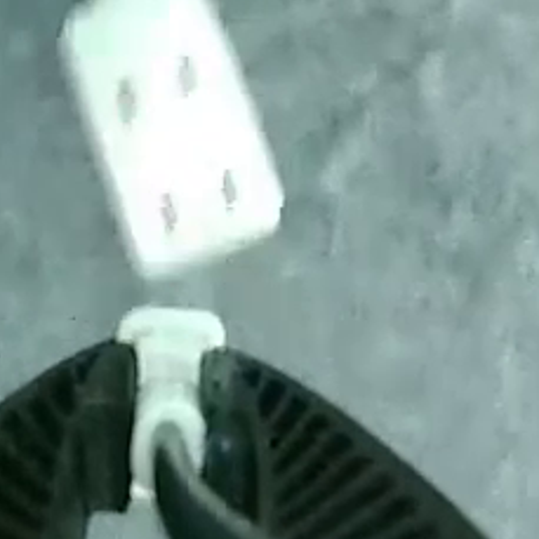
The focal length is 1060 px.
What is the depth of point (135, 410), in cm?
11.7
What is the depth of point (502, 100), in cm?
21.4
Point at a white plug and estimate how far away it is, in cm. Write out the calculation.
Pixel: (149, 57)
Opposite edges: (87, 132), (243, 79)
Apparent size = √((243 - 87)² + (132 - 79)²) = 165 px
Physical size ≈ 3.1 cm
Distance = focal length × physical size / apparent size = 1060 × 3.1 / 165 = 19.9 cm
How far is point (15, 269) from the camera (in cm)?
21.8
